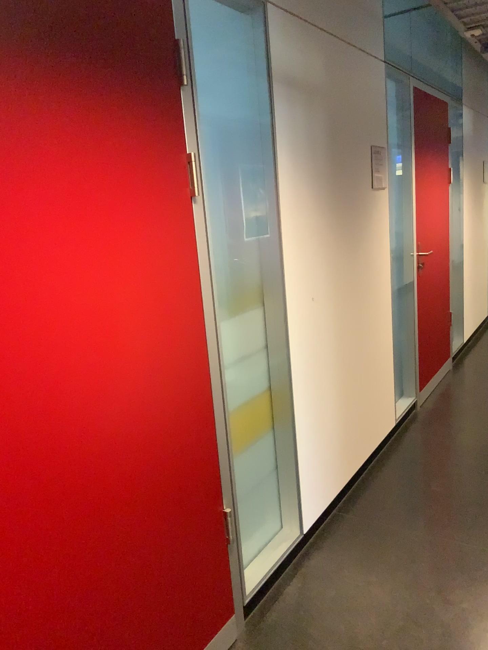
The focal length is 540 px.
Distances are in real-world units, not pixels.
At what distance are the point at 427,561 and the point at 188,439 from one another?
1218 millimetres

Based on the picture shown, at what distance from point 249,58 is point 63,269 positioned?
118cm

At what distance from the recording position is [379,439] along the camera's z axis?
3.09 meters

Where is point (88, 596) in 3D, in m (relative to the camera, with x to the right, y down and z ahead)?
(-0.37, 0.68, 1.31)

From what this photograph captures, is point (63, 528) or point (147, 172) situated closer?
point (63, 528)

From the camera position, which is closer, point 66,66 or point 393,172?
point 66,66

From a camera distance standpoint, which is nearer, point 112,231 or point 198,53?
point 112,231

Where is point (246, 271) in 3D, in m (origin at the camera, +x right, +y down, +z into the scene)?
(0.01, -0.18, 2.10)

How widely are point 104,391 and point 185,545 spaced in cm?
61

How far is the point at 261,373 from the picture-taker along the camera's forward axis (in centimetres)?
215

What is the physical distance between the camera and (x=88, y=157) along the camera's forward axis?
126 cm

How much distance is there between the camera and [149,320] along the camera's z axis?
4.79 ft

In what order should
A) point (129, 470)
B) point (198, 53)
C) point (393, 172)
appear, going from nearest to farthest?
point (129, 470) → point (198, 53) → point (393, 172)

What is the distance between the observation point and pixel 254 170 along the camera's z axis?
6.78ft

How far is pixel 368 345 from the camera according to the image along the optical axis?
9.48 ft

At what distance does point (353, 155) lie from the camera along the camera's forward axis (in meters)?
2.62

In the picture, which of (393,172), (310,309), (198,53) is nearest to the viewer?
(198,53)

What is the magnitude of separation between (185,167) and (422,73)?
271cm

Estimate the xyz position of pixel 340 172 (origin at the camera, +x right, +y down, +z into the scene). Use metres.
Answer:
(0.45, -0.67, 2.50)

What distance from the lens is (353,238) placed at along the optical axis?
2654mm

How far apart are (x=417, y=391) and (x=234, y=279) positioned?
237 cm

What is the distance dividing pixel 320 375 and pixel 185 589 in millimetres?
1064

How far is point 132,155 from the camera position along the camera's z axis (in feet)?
4.52
